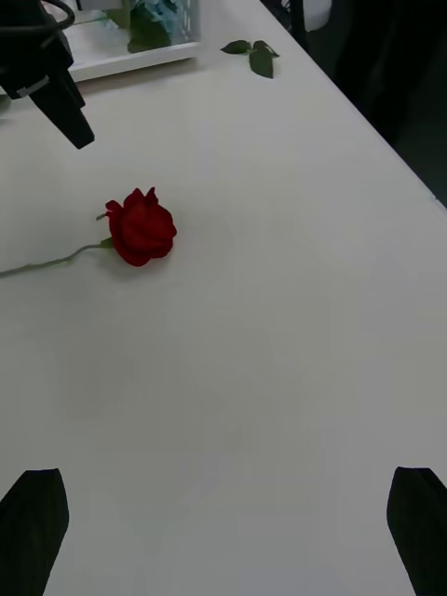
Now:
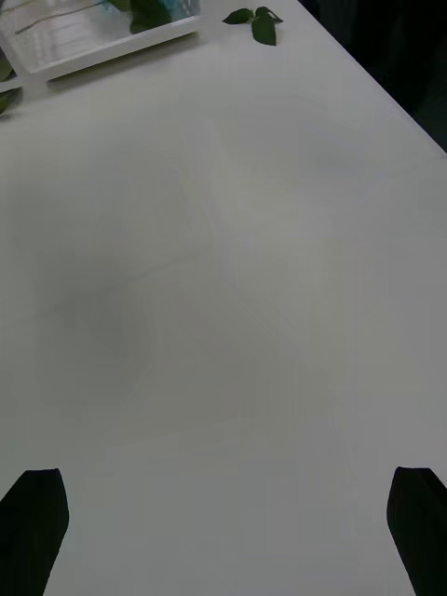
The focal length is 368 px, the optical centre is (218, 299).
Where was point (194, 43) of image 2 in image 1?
[191, 67]
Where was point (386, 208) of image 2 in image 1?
[378, 244]
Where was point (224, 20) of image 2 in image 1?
[222, 49]
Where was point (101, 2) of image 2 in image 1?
[100, 18]
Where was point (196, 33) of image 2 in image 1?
[194, 59]
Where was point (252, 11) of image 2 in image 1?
[250, 44]
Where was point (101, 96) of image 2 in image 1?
[96, 110]
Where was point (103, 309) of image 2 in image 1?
[91, 332]
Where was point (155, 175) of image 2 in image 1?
hidden
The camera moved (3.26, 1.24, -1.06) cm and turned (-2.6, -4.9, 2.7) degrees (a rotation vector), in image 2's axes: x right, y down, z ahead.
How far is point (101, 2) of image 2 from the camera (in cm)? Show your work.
Same point in image 1: (100, 18)
Lens distortion: too large to triangulate
Depth by eye ≈ 76.7 cm
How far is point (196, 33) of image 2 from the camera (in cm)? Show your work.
Same point in image 1: (194, 59)
Lens distortion: small
With the camera's turn undone = (194, 59) rotated by (2.6, 4.9, -2.7) degrees = (213, 36)
Shift in x = 213 − 196 = 17 px
Pixels from centre = 213 − 218 = -5 px
Depth = (focal length × move right − pixels from centre × move ahead) ÷ shift = (368 × 3.26 − (-5) × (-1.06)) ÷ 17 = (1199.68 − 5.3) ÷ 17 = 1194.38 ÷ 17 = 70.3 cm
